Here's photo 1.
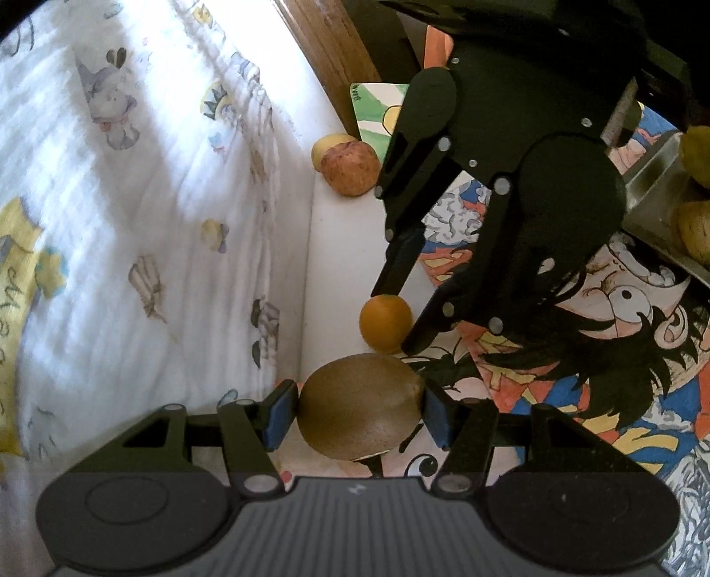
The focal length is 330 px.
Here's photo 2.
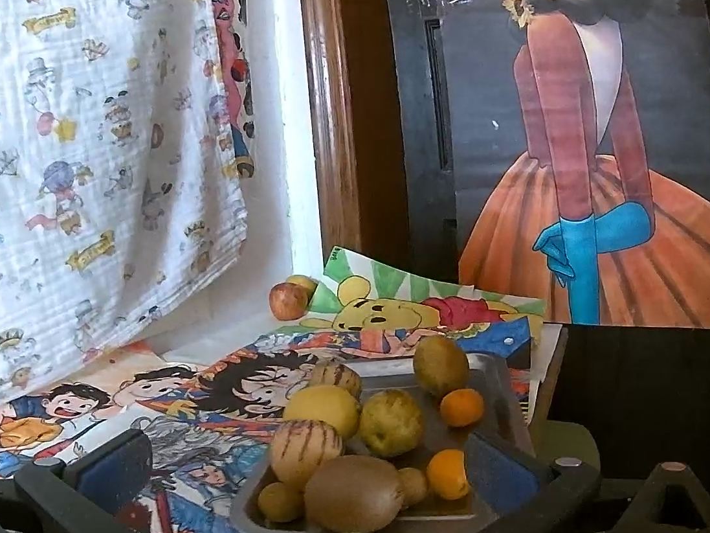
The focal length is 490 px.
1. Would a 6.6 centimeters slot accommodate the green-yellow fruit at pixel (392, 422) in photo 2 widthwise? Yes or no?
Yes.
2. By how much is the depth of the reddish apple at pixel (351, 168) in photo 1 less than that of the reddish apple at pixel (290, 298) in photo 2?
42.9 centimeters.
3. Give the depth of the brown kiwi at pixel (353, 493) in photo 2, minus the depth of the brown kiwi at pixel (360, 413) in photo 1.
13.8 centimeters.
